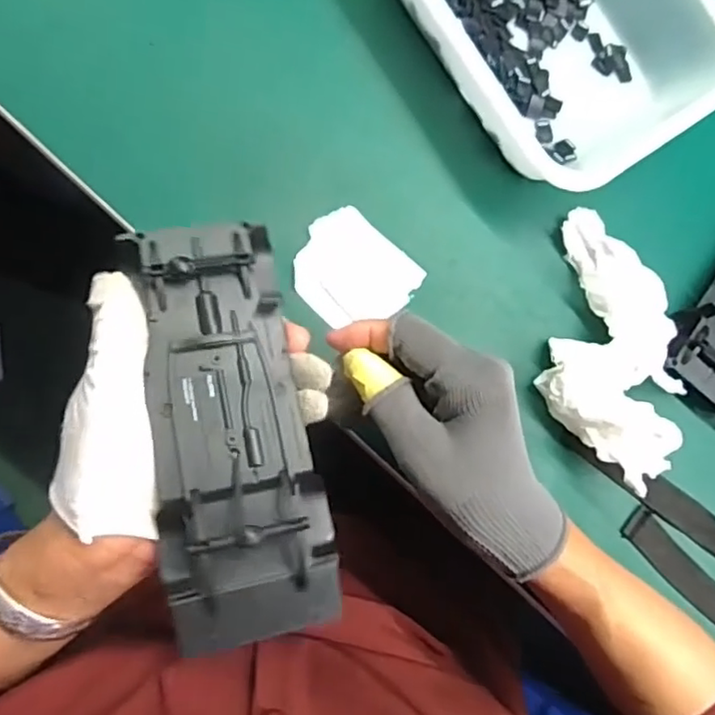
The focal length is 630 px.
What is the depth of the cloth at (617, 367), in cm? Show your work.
Opposite edges: (576, 209), (643, 496)
Real size ≈ 20.5 cm
Size in the image = sqrt((643 - 576)^2 + (496 - 209)^2) = 295 px
Depth = focal length * real size / size in the image = 630 * 20.5 / 295 = 43.8 cm
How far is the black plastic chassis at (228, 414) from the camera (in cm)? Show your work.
Opposite edges: (203, 226), (257, 642)
Real size ≈ 19.6 cm
Size in the image = sqrt((257 - 203)^2 + (642 - 226)^2) = 419 px
Depth = focal length * real size / size in the image = 630 * 19.6 / 419 = 29.5 cm
